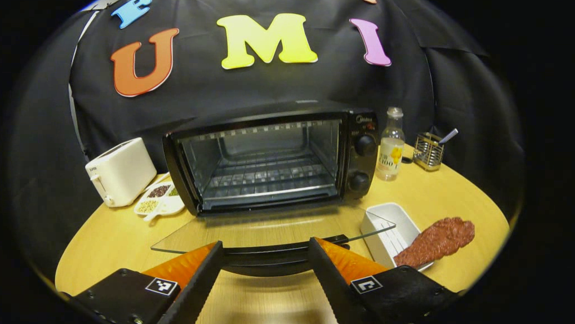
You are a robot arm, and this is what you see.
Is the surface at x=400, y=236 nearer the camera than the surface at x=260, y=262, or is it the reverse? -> The surface at x=260, y=262.
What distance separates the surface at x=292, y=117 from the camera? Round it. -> 0.24 m.
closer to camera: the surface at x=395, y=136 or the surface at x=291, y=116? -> The surface at x=291, y=116.
